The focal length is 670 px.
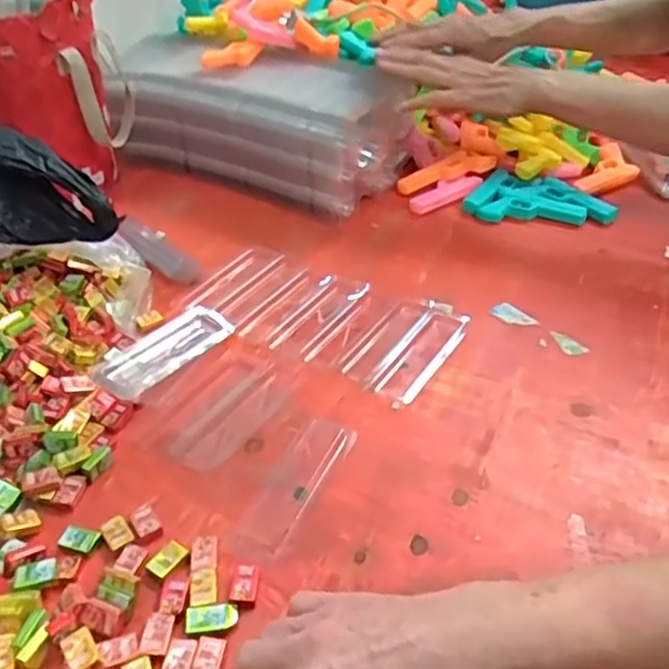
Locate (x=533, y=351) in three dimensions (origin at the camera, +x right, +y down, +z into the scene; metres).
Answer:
(0.183, 0.016, 0.621)

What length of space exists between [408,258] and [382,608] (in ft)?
1.535

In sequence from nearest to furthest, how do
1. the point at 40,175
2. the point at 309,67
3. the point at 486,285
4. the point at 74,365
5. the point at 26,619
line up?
the point at 26,619, the point at 40,175, the point at 74,365, the point at 486,285, the point at 309,67

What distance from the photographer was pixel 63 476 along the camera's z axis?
507 millimetres

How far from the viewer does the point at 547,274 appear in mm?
722

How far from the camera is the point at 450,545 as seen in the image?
46.3 cm

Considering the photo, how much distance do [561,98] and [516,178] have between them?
161 millimetres

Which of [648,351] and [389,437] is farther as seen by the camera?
[648,351]

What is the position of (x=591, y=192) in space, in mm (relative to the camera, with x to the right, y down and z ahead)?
(318, -176, 835)

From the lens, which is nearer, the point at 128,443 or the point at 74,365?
the point at 128,443

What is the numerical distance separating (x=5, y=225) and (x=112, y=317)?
0.149 metres

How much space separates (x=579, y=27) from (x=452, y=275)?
367 mm

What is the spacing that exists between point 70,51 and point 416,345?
0.503 meters

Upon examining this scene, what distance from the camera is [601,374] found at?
595 millimetres

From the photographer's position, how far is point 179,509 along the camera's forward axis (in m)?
0.489

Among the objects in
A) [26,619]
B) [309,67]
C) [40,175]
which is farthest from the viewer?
[309,67]

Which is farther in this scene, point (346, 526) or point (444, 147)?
point (444, 147)

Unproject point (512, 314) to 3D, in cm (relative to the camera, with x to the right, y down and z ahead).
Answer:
(17.5, -2.0, 66.5)

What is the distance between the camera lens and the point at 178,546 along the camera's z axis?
0.457 metres

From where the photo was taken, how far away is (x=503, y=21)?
2.611ft

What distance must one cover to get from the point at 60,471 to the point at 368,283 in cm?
34.1

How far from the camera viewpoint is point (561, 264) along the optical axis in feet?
2.394

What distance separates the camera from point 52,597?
0.438 m
